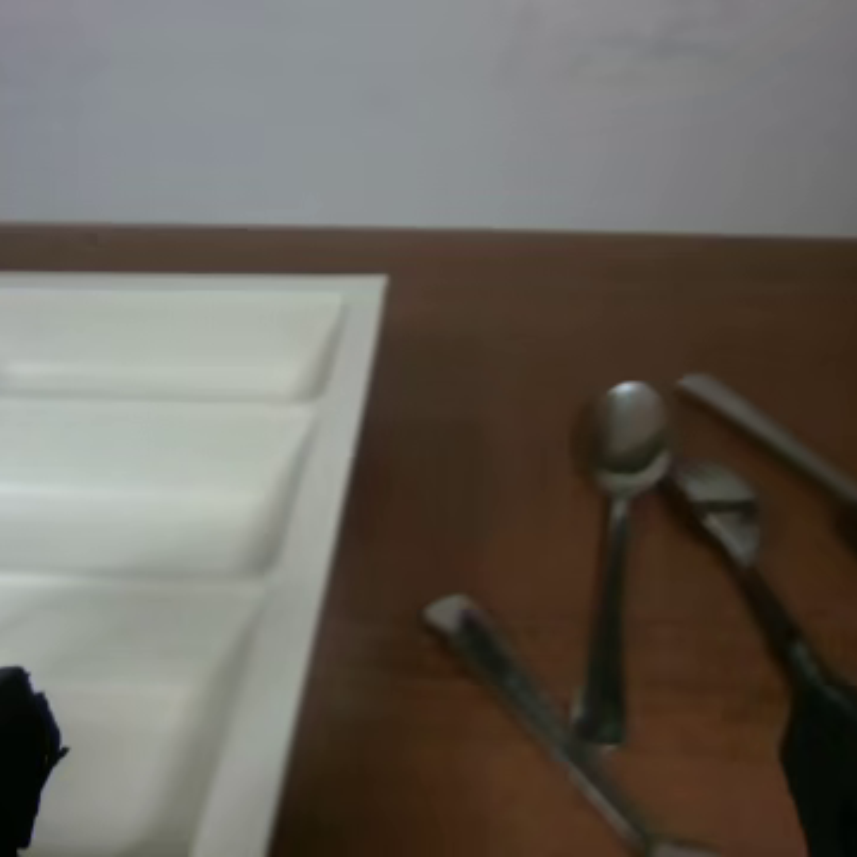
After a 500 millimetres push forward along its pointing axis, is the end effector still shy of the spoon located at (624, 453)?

No.

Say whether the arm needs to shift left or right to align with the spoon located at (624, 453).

Right.

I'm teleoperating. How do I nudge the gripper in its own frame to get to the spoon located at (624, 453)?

106 millimetres right, 102 millimetres down and 276 millimetres forward.

